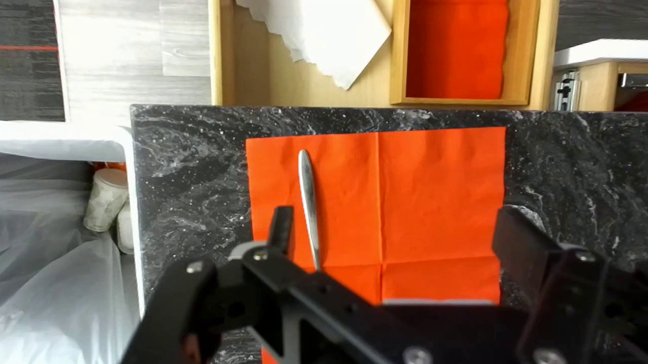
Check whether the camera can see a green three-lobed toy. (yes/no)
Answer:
No
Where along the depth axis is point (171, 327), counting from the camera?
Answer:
8.5 centimeters
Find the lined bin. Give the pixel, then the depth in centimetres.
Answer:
(66, 132), 49.1 centimeters
